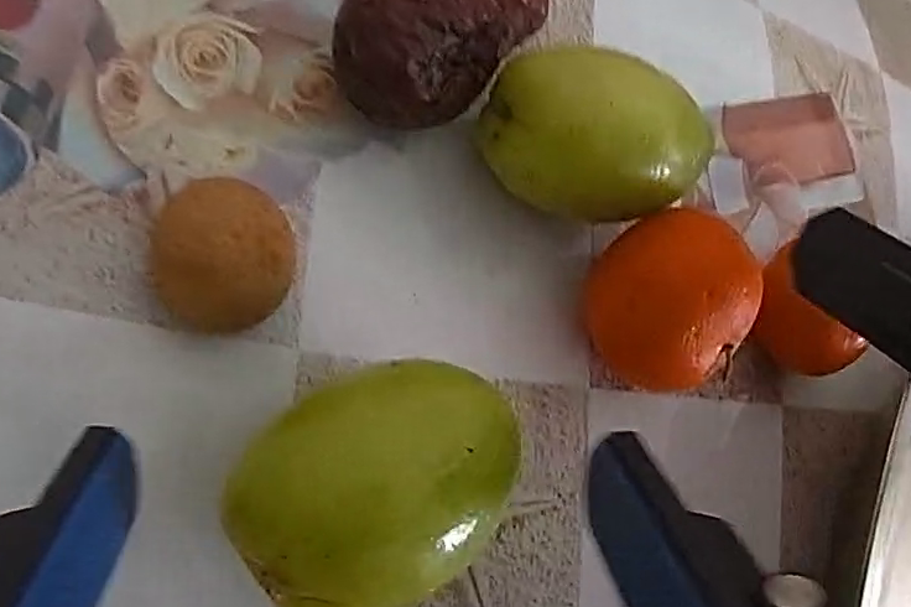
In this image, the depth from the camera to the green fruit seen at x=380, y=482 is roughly 10.6cm.
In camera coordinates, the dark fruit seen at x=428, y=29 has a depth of 14.0cm.
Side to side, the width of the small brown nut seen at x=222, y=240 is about 2.5cm.
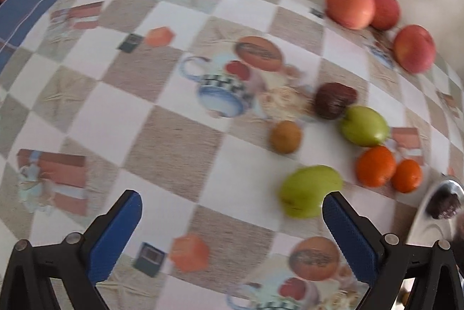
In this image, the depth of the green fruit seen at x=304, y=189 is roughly 14.0cm.
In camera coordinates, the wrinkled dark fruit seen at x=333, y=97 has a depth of 17.6cm.
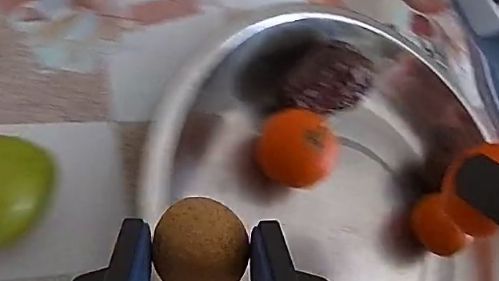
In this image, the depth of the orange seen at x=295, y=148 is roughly 21.0cm.
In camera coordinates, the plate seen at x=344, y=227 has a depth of 23.6cm.
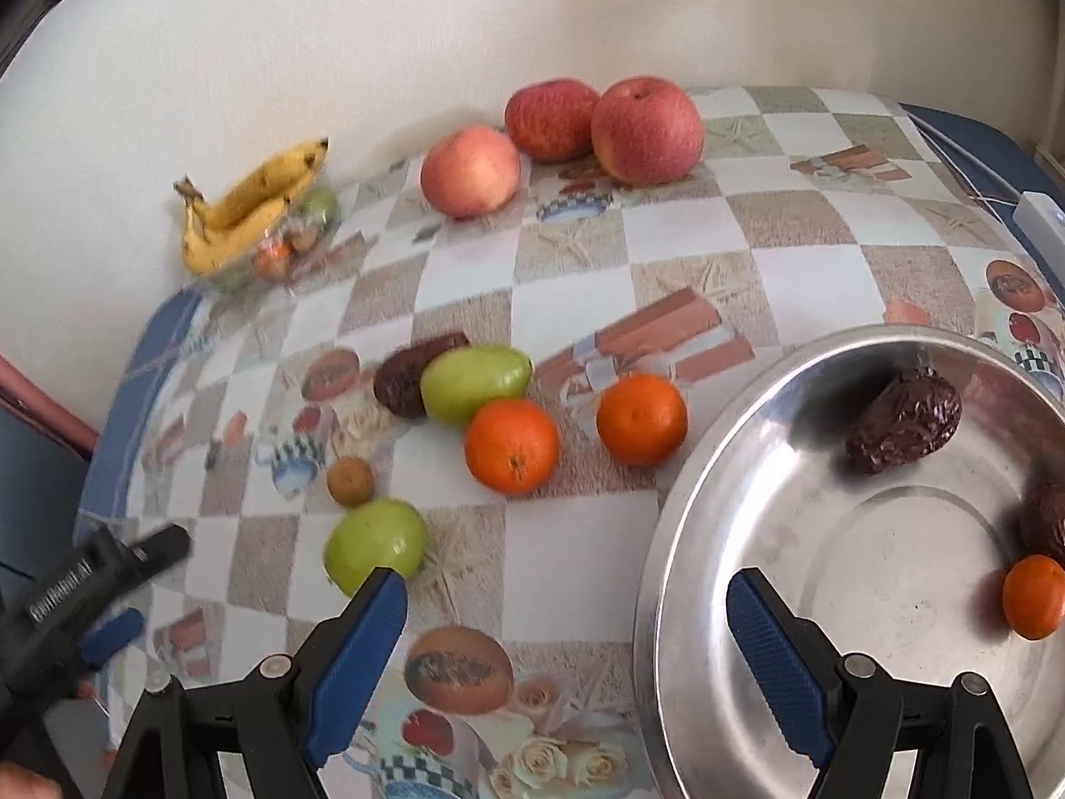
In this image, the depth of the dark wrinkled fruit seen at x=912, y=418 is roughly 13.7cm.
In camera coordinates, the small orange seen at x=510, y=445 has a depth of 17.6cm.
